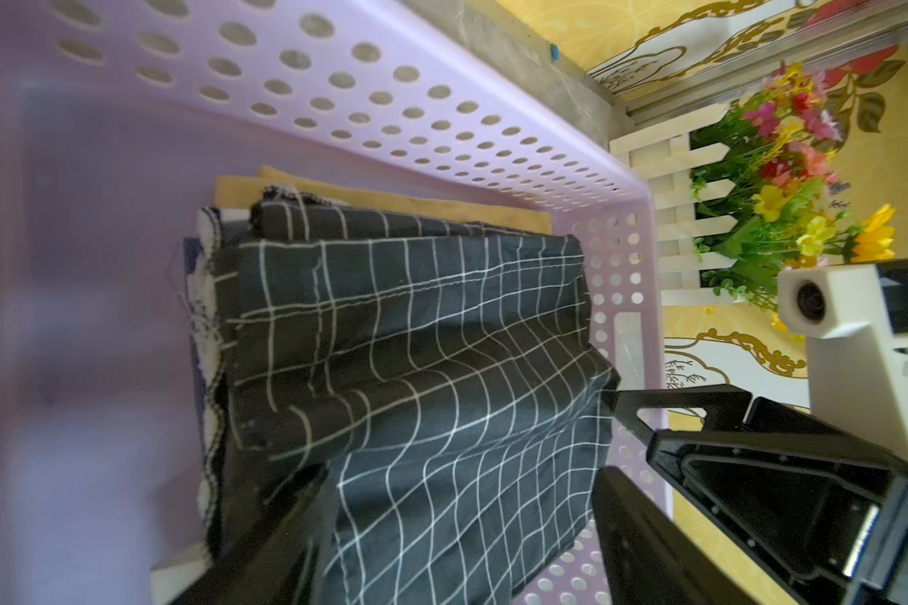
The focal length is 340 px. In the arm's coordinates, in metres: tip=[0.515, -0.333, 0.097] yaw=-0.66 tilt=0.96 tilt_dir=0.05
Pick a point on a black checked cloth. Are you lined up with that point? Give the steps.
Black checked cloth: at (414, 370)
Going straight down, the gripper lands at: (408, 462)
Gap right in the image ~ 0.007 m
Gap up in the image ~ 0.027 m
Image right, in the arm's axes = (cos(yaw), sin(yaw)) = (cos(-0.66), sin(-0.66)) = (0.790, -0.613)
Image up, in the arm's axes = (-sin(yaw), cos(yaw)) = (0.613, 0.790)
Move = gap right * image right + gap up * image up = 0.007 * (0.790, -0.613) + 0.027 * (0.613, 0.790) = (0.022, 0.017) m
Target = tip + move = (0.515, -0.333) + (0.022, 0.017) = (0.537, -0.316) m
Distance to move = sqrt(0.022**2 + 0.017**2) = 0.028 m
Lined up (within 0.02 m)? 0.028 >= 0.02, so no
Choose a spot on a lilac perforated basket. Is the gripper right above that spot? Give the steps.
Lilac perforated basket: at (132, 99)
Going straight down, the gripper lands at: (408, 462)
Gap right in the image ~ -0.070 m
Gap up in the image ~ 0.108 m
Image right, in the arm's axes = (cos(yaw), sin(yaw)) = (cos(-0.66), sin(-0.66)) = (0.790, -0.613)
Image up, in the arm's axes = (-sin(yaw), cos(yaw)) = (0.613, 0.790)
Move = gap right * image right + gap up * image up = -0.070 * (0.790, -0.613) + 0.108 * (0.613, 0.790) = (0.011, 0.128) m
Target = tip + move = (0.515, -0.333) + (0.011, 0.128) = (0.526, -0.205) m
Distance to move = sqrt(0.011**2 + 0.128**2) = 0.128 m
Lined up (within 0.02 m)? 0.128 >= 0.02, so no
